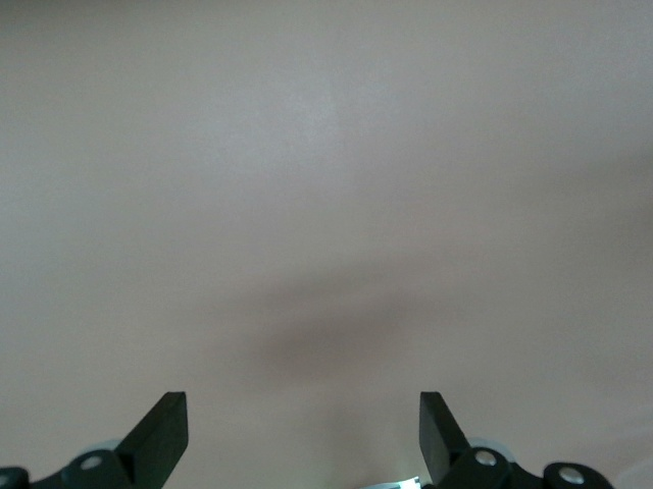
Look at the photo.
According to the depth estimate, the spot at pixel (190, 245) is 60.4 cm from the camera.
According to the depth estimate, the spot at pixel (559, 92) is 58.2 cm from the camera.
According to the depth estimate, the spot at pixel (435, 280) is 62.8 cm from the camera.
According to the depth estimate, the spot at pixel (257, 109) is 57.1 cm from the camera.
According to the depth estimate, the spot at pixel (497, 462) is 10.1 cm from the camera.
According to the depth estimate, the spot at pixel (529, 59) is 57.2 cm from the camera.
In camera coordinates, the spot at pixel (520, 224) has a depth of 61.6 cm.
